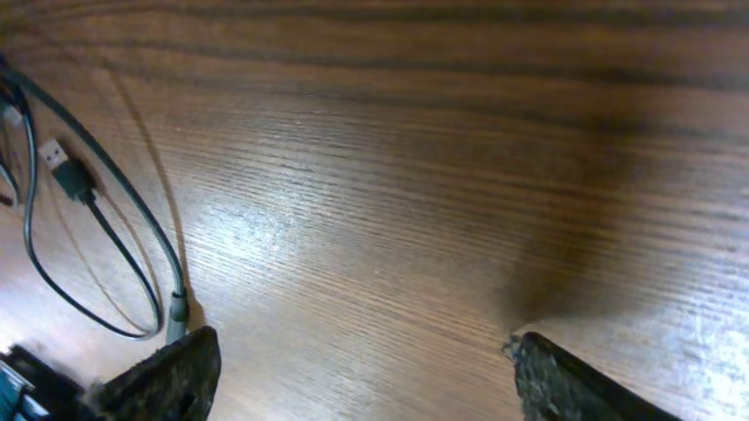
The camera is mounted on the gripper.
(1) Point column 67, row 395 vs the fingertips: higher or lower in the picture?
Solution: Lower
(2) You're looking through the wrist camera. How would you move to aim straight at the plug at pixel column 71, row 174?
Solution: Left 15.6 centimetres, then up 0.6 centimetres
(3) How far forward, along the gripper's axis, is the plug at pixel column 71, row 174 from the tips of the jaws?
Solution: About 11.2 centimetres
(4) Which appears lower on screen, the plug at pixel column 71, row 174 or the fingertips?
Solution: The fingertips
